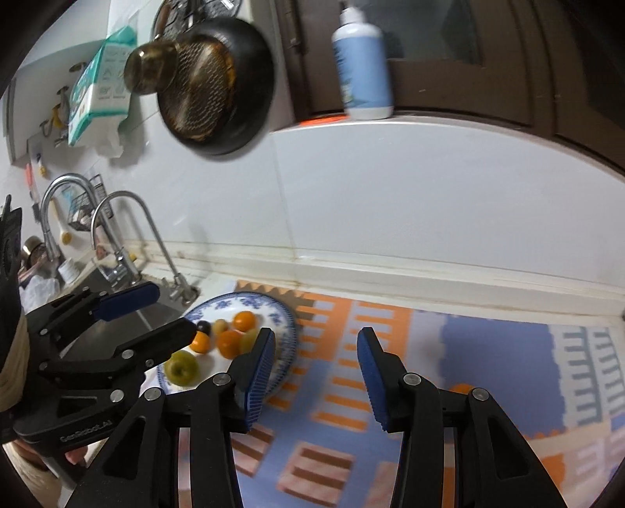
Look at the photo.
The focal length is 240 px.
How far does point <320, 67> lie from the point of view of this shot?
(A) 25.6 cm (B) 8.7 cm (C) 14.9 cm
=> (A) 25.6 cm
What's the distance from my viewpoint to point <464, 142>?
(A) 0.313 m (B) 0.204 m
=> (B) 0.204 m
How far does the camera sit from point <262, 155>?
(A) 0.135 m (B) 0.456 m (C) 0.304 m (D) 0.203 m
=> (C) 0.304 m
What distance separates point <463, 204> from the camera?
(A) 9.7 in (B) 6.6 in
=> (A) 9.7 in
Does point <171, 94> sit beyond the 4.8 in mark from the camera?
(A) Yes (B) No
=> (A) Yes
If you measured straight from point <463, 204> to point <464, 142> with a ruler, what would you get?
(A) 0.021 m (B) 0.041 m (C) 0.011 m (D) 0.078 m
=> (D) 0.078 m
